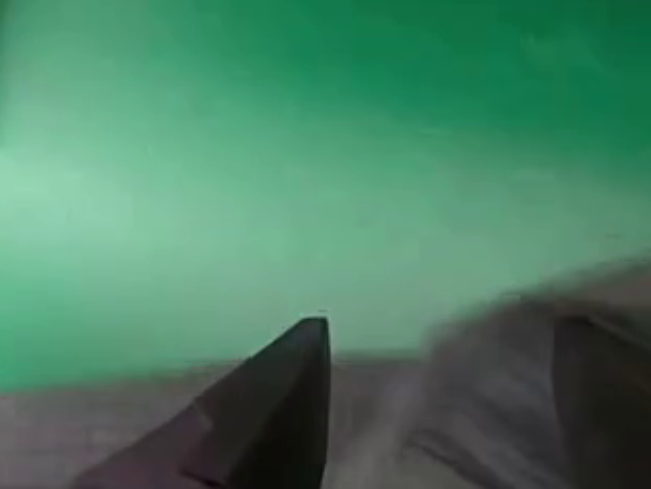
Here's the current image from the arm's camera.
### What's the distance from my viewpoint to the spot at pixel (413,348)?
19.6 centimetres.

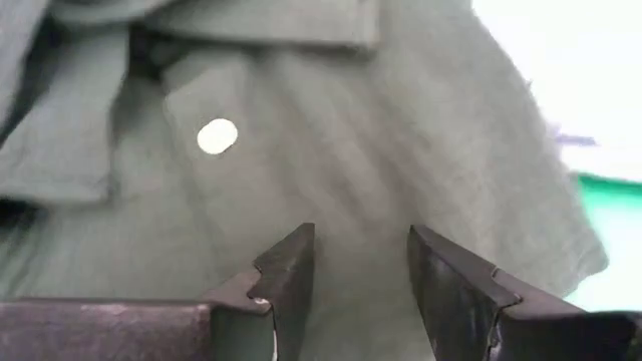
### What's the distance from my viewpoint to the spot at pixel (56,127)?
9.9 centimetres.

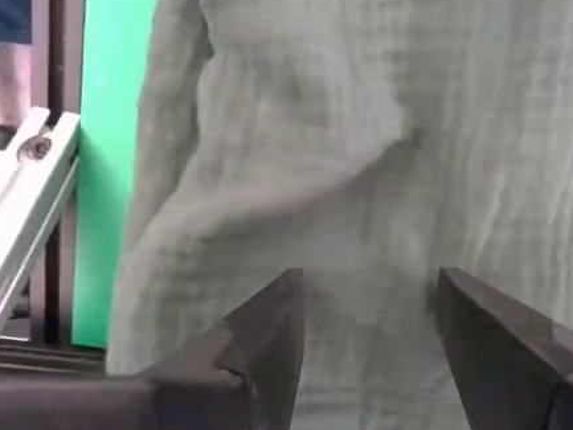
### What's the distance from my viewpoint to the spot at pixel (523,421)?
6.7 centimetres.

